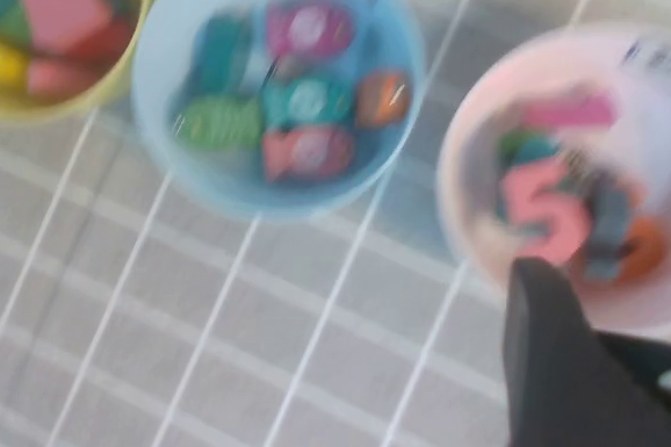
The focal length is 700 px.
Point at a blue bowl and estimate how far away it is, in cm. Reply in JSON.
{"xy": [171, 64], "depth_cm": 30.8}
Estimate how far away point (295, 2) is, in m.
0.323
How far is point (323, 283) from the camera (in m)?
0.324
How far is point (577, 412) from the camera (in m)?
0.067
